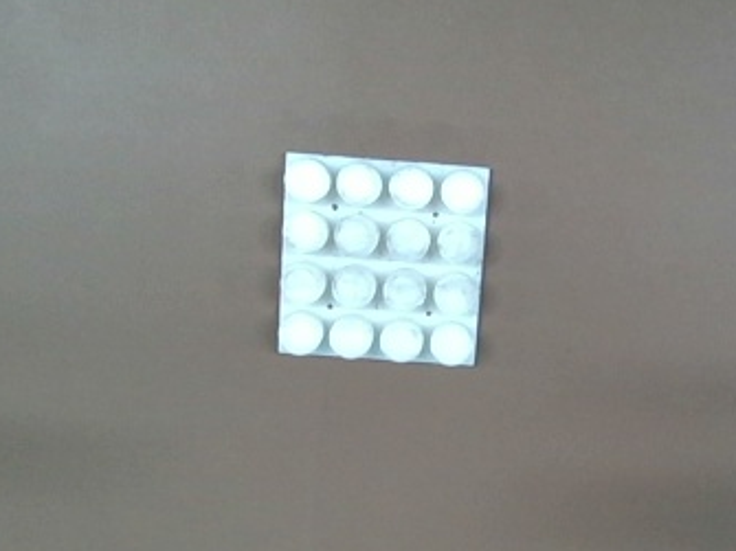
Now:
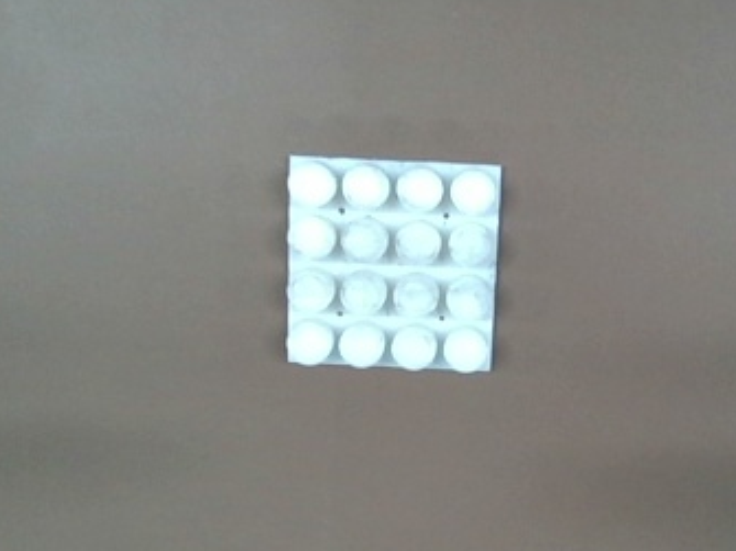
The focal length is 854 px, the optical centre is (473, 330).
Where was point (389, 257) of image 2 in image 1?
[380, 253]
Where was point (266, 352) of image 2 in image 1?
[258, 342]
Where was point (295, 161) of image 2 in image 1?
[291, 157]
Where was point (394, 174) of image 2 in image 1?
[386, 173]
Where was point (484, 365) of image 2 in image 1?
[468, 359]
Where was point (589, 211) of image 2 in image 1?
[573, 214]
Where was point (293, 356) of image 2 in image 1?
[284, 346]
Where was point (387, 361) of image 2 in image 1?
[375, 352]
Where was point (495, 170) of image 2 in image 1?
[484, 172]
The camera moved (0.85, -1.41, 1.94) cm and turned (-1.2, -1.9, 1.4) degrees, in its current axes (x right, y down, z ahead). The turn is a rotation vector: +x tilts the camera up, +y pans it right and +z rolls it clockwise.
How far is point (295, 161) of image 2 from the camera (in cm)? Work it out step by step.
Same point in image 1: (291, 157)
Lens distortion: small
Without the rotation = (291, 157) rotated by (1.2, 1.9, -1.4) degrees = (315, 144)
Disparity in x = 315 − 295 = 20 px
Pixels from centre = 315 − 473 = -158 px
Depth = (focal length × move right − pixels from centre × move ahead) ÷ disparity = (854 × 0.85 − (-158) × 1.94) ÷ 20 = (725.9 − (-306.52)) ÷ 20 = 1032.42 ÷ 20 = 51.6 cm
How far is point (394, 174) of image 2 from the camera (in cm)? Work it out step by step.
Same point in image 1: (386, 173)
Lens distortion: small
Without the rotation = (386, 173) rotated by (1.2, 1.9, -1.4) degrees = (410, 157)
Disparity in y = 157 − 174 = -17 px
Pixels from centre = 157 − 330 = -173 px
Depth = (focal length × move down − pixels from centre × move ahead) ÷ disparity = (854 × (-1.41) − (-173) × 1.94) ÷ (-17) = (-1204.14 − (-335.62)) ÷ (-17) = -868.52 ÷ (-17) = 51.1 cm
